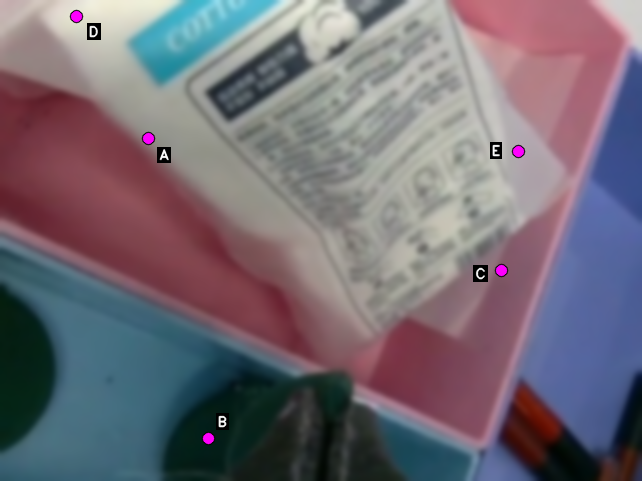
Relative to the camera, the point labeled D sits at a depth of 14.7 centimeters.
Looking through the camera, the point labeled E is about 21.6 centimeters away.
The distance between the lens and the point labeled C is 24.4 centimeters.
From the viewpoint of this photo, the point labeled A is 15.7 centimeters away.
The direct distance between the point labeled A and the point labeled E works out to 10.9 centimeters.
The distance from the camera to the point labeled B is 23.2 centimeters.
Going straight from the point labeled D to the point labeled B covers 13.5 centimeters.
